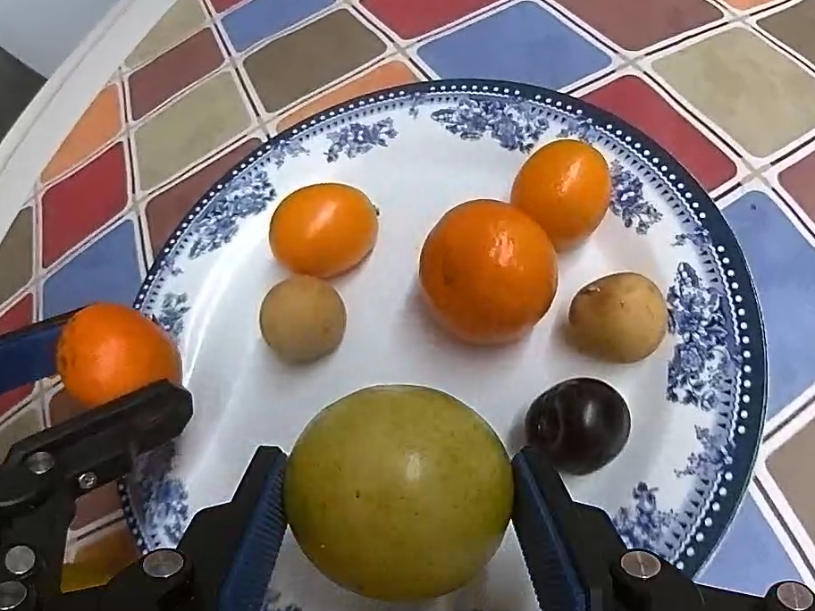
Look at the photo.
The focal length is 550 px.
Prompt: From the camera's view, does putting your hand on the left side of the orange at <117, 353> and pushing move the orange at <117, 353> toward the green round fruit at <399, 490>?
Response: Yes

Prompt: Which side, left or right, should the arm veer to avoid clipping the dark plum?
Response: Left

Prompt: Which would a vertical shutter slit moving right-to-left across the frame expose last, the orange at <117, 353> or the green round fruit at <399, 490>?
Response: The orange

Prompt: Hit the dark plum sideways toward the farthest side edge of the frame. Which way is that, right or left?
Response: Left

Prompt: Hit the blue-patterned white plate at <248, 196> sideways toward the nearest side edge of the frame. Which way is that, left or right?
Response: Left

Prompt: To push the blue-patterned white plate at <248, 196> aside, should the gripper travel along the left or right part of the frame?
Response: Left

